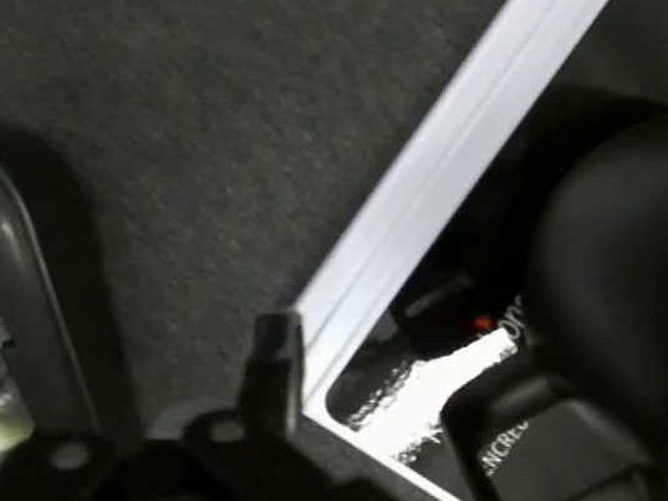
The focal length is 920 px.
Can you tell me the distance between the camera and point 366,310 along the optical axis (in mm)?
241

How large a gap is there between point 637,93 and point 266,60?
9.4 cm

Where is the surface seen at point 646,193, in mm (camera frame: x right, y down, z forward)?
(62, -11, 182)

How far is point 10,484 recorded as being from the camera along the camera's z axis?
105 millimetres

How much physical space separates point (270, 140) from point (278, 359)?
0.11 metres

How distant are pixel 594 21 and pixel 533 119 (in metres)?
0.03

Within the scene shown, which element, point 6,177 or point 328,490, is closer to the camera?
point 328,490

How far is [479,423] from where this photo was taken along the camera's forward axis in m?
0.20

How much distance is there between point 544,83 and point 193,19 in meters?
0.09

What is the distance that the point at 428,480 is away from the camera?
25.5 centimetres

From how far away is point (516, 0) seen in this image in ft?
0.74

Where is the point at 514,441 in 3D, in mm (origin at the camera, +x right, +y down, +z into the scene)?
(41, 43, 207)

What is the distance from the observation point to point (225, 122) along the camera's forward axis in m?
0.24

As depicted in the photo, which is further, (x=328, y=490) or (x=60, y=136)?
(x=60, y=136)

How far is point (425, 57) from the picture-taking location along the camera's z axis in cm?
23.5

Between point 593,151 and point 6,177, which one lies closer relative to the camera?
point 6,177

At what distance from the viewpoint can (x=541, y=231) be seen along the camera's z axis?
22.6 centimetres
